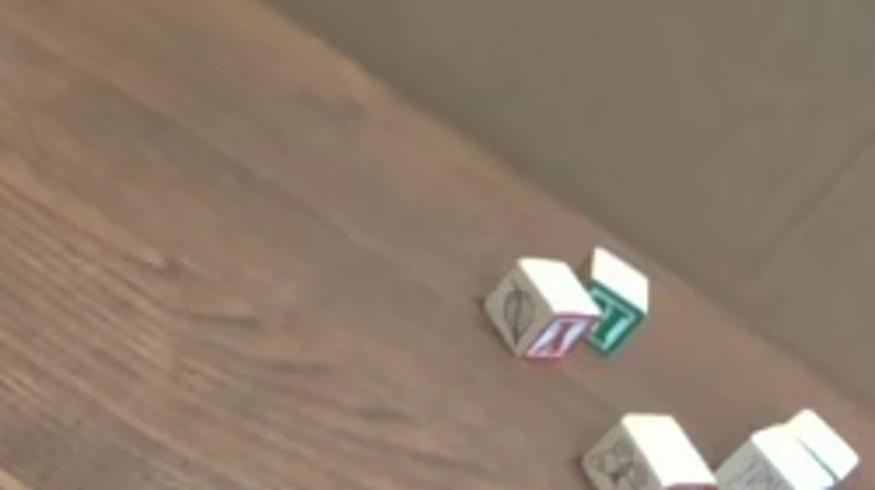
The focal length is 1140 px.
If a marble started at the cube @ <645, 470> and rolled straight toward the left edge of the photo, would it cross the photo's centre line?

yes

Which half of the photo, left or right, would you crop off to get rid of the cube @ <645, 470>?

right

